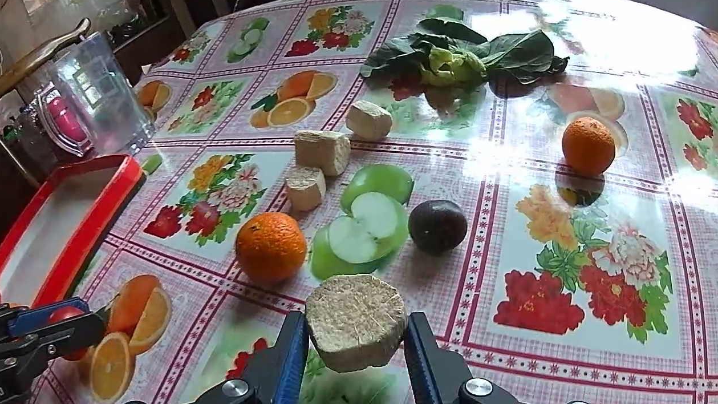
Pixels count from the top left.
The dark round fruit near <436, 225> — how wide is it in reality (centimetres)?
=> 2.7 cm
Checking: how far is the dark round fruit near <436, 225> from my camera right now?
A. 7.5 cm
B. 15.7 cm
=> B. 15.7 cm
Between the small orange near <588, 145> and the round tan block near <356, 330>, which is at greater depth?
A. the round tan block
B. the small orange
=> B. the small orange
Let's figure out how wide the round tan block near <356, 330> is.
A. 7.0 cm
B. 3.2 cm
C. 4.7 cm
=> B. 3.2 cm
